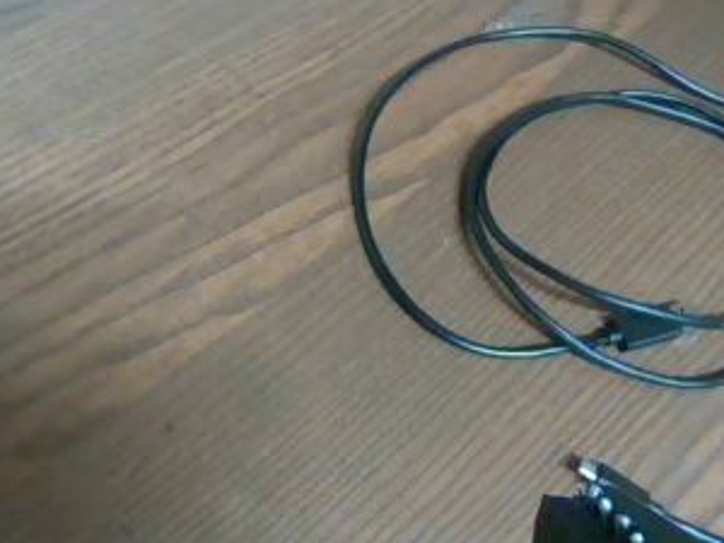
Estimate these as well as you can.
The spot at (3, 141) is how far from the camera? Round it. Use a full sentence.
The distance between the camera and the spot at (3, 141) comes out to 33 centimeters.

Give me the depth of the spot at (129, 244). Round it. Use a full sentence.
The camera sees the spot at (129, 244) at a depth of 32 centimeters.

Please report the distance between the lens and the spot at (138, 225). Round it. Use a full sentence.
The spot at (138, 225) appears at a camera distance of 32 centimeters.

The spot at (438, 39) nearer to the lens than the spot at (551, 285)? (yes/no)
No.

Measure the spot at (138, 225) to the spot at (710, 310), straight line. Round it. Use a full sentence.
Measured point to point, the spot at (138, 225) and the spot at (710, 310) are 25 centimeters apart.

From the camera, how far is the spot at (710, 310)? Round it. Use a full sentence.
The camera is separated from the spot at (710, 310) by 36 centimeters.

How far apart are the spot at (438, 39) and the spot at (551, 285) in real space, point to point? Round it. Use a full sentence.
The Euclidean distance from the spot at (438, 39) to the spot at (551, 285) measures 15 centimeters.

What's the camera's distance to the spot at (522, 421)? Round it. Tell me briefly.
The camera depth at the spot at (522, 421) is 31 centimeters.

